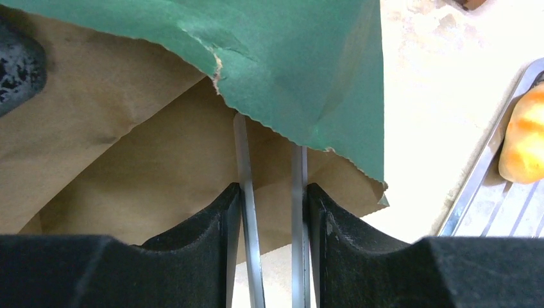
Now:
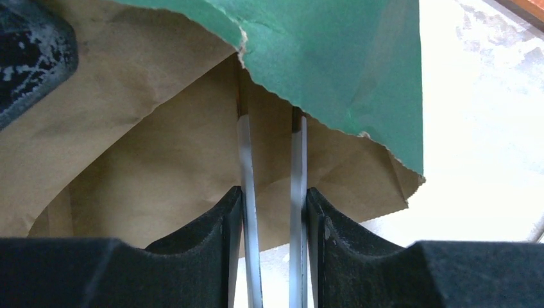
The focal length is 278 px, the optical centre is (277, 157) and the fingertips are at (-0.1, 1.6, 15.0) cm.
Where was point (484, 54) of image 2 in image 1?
[405, 21]
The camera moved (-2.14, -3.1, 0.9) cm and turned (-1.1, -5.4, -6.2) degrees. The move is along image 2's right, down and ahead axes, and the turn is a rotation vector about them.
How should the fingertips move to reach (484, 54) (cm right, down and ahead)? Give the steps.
In image 1: (405, 21)
Lens distortion: small
Without the rotation = (405, 21) rotated by (1.1, 5.4, 6.2) degrees = (455, 24)
Disparity in y = 24 - 54 = -30 px
Pixels from centre = 24 - 157 = -133 px
Depth = (focal length · move down - pixels from centre · move ahead) / disparity = (278 · (-3.1) - (-133) · 0.9) / (-30) = (-861.8 - (-119.7)) / (-30) = -742.1 / (-30) = 24.7 cm
Right of the camera ≈ 18.8 cm
Down from the camera ≈ -9.4 cm
Offset = (right, down, depth) - fingertips = (18.8, -9.4, 24.7) - (-0.1, 1.6, 15.0) = (18.9, -11.0, 9.7) cm
Would the fingertips close on that exact spot? no
